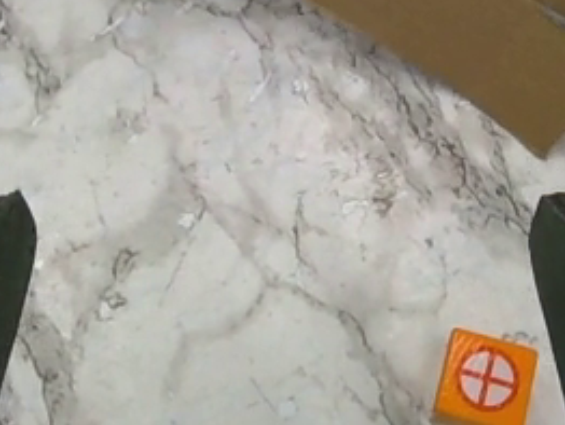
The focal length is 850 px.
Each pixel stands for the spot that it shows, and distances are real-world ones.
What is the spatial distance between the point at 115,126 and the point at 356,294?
0.125m

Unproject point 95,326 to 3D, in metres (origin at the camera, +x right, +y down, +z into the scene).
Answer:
(-0.070, 0.043, 0.333)

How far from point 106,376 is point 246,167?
0.096 meters

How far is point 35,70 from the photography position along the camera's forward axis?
376 millimetres

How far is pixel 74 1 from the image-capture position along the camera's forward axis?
0.386 m

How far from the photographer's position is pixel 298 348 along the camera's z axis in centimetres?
32.1

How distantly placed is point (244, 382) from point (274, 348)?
0.016m

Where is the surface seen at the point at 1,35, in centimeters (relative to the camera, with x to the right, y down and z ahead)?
(-12.8, -8.0, 38.4)

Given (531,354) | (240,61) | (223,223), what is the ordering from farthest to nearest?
1. (240,61)
2. (223,223)
3. (531,354)

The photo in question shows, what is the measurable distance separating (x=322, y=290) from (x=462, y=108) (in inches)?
3.70

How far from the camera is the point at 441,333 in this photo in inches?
12.44

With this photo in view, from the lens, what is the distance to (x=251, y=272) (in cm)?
33.2

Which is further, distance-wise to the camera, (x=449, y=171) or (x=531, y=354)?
(x=449, y=171)

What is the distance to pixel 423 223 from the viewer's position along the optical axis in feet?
1.085

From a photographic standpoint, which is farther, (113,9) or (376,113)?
(113,9)

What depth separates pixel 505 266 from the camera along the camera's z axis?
12.63 inches

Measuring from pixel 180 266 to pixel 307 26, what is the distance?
11.7 centimetres

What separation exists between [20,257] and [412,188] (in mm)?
213

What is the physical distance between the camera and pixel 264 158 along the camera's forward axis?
0.348 meters

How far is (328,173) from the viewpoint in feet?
1.122

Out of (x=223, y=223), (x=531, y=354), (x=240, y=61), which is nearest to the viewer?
(x=531, y=354)

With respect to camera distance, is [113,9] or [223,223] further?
[113,9]

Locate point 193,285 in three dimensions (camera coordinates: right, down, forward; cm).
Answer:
(-3.4, 2.7, 33.4)
